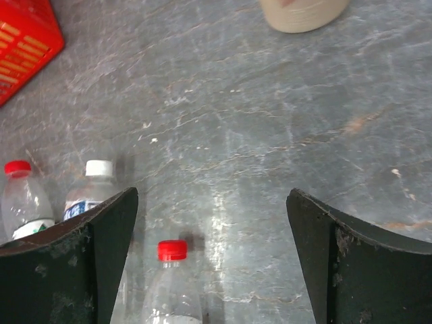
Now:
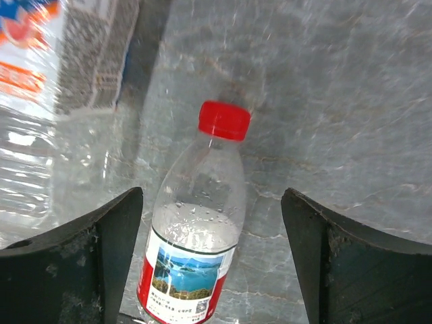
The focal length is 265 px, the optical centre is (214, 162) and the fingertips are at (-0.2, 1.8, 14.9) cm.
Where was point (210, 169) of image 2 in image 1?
[166, 282]
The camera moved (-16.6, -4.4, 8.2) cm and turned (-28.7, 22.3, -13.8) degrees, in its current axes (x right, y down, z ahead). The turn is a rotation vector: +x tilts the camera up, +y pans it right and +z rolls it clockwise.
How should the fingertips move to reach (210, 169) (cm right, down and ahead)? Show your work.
Match in image 1: (166, 282)
Lens distortion: small
Corrected for the turn = (166, 282) rotated by (28.7, -22.3, 13.8) degrees = (39, 120)
Parallax in x = 39 - 210 = -171 px
Pixels from centre = 39 - 214 = -175 px
Depth = (focal length · move right - pixels from centre · move ahead) / parallax = (265 · (-16.6) - (-175) · 8.2) / (-171) = (-4399 - (-1435)) / (-171) = -2964 / (-171) = 17.3 cm
Right of the camera = (x - centre x) · depth / focal length = (210 - 214) · 17.3 / 265 = -0.3 cm
Down from the camera = (y - centre y) · depth / focal length = (169 - 162) · 17.3 / 265 = 0.5 cm
Offset = (right, down, depth) - fingertips = (-0.3, 0.5, 17.3) - (-0.2, 1.8, 14.9) = (-0.1, -1.3, 2.4) cm
If I closed now, would that point be between the fingertips? no
